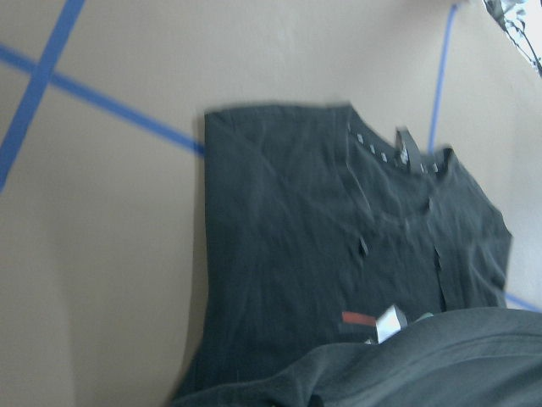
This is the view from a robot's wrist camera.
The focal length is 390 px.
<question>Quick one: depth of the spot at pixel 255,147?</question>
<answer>0.316 m.</answer>
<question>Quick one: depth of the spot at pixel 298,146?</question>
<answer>0.339 m.</answer>
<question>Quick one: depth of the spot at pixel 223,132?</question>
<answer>0.303 m.</answer>
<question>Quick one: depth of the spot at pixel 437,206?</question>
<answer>0.443 m.</answer>
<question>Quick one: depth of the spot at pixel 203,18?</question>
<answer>0.303 m.</answer>
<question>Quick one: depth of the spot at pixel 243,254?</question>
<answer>0.296 m.</answer>
